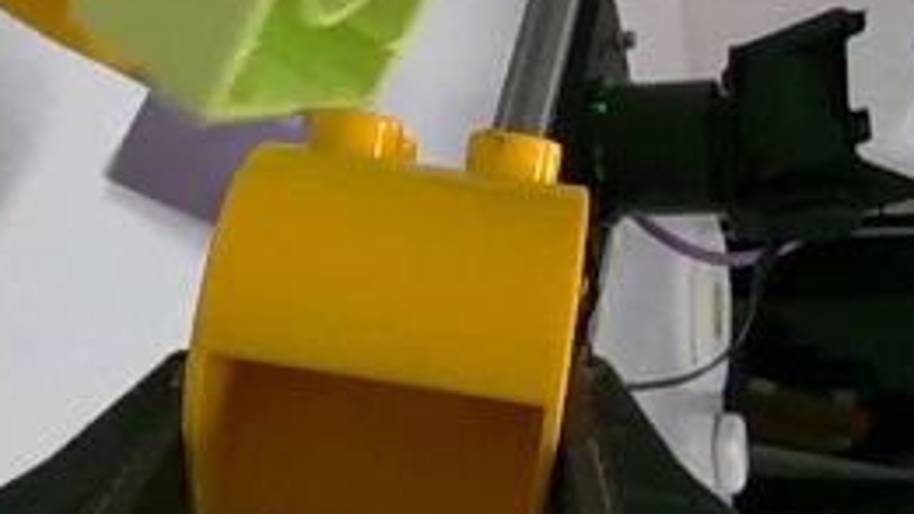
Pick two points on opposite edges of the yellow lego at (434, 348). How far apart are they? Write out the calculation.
True size ≈ 3.2 cm
Opposite edges: (200, 309), (570, 371)
Size in pixels = √((570 - 200)² + (371 - 309)²) = 375 px
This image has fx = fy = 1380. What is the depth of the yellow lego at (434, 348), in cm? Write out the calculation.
Depth = focal length · true size / size in pixels = 1380 · 3.2 / 375 = 11.8 cm
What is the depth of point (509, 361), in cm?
11.4
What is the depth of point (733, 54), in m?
0.615
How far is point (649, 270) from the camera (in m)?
0.799
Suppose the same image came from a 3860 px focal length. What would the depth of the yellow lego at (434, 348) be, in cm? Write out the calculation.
Depth = focal length · true size / size in pixels = 3860 · 3.2 / 375 = 32.9 cm
